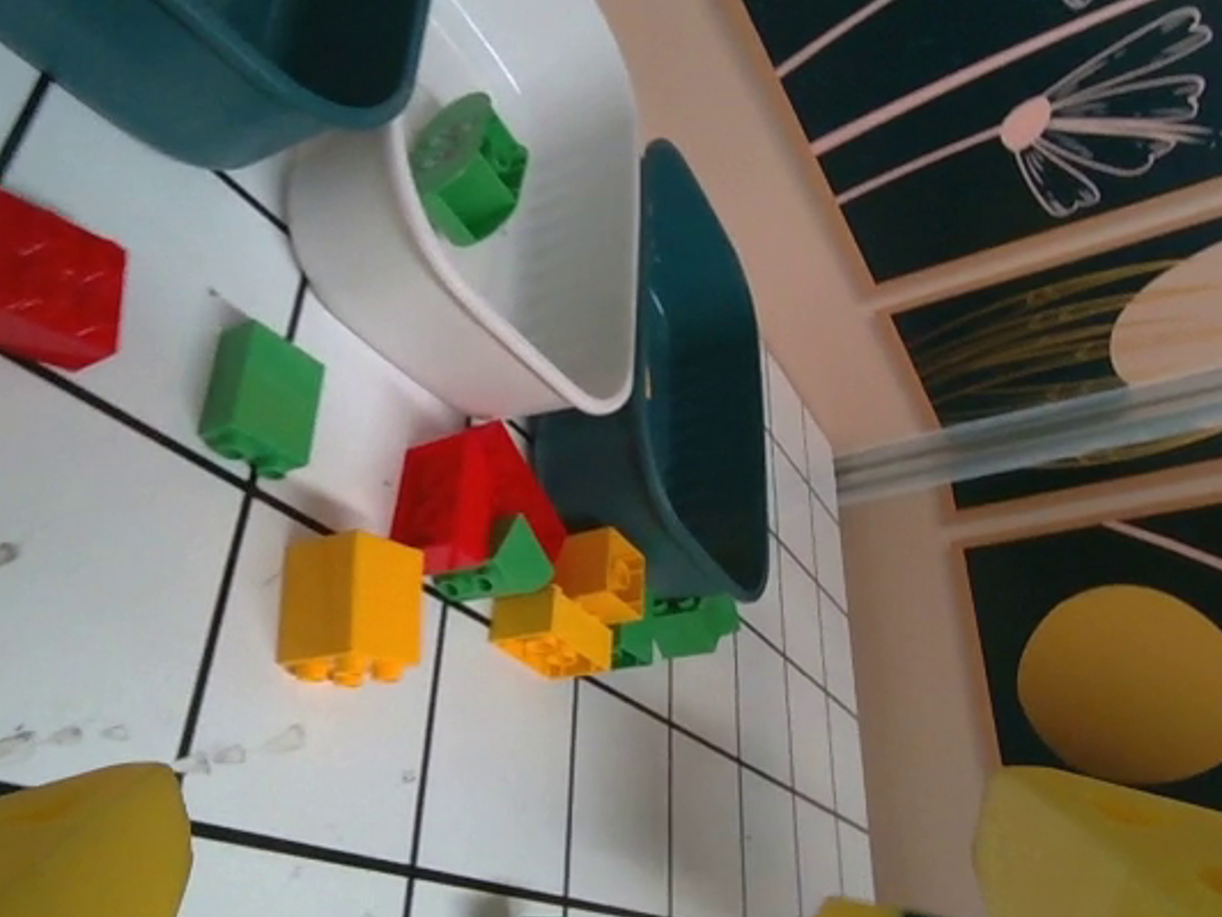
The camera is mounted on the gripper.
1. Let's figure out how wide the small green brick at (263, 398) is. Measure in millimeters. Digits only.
33
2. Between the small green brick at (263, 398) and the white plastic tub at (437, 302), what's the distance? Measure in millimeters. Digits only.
68
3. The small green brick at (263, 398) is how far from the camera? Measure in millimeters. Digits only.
279
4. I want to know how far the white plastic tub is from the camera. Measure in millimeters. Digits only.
309
